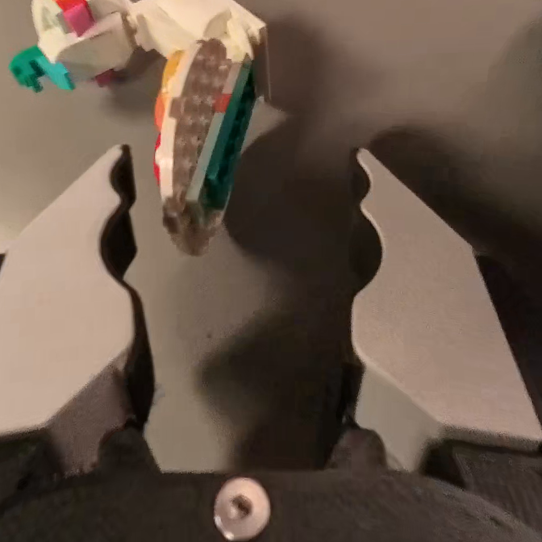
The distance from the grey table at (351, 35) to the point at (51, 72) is 11.7 centimetres.
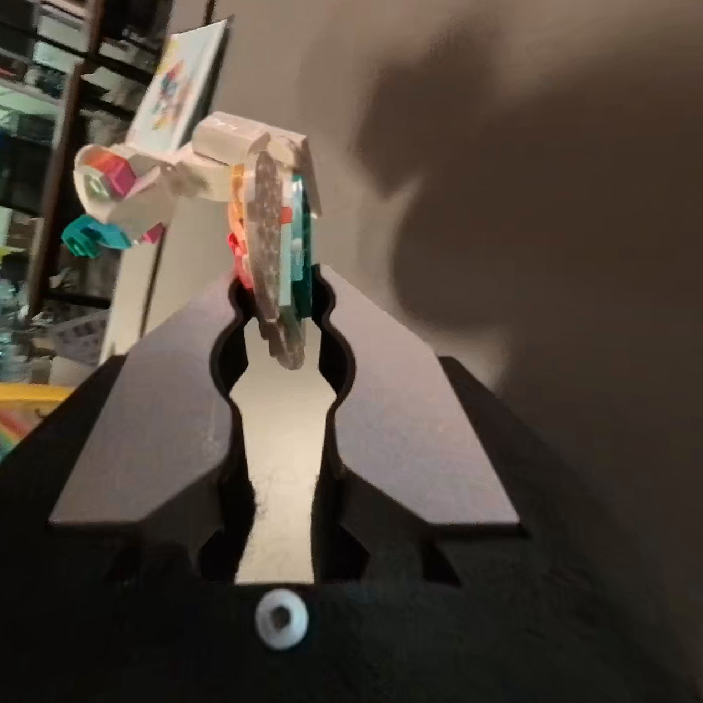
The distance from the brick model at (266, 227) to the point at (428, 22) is 10.5 centimetres.
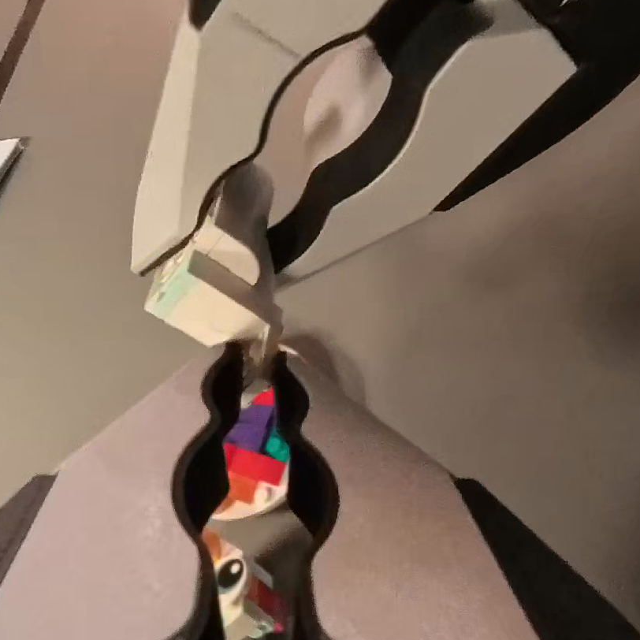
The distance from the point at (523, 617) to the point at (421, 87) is 10.9 centimetres.
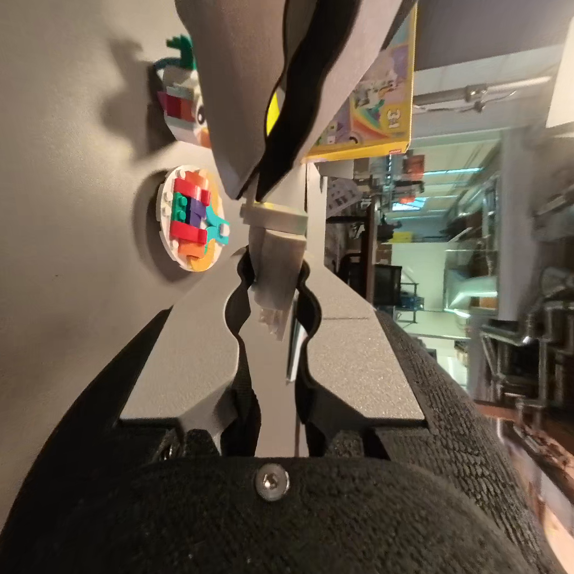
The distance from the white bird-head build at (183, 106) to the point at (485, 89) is 73.5 centimetres.
